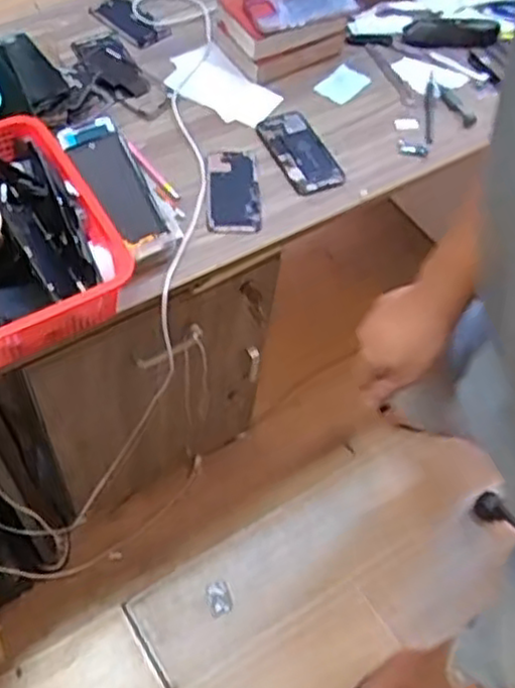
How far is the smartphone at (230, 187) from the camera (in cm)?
95.8
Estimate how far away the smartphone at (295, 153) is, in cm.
99.4
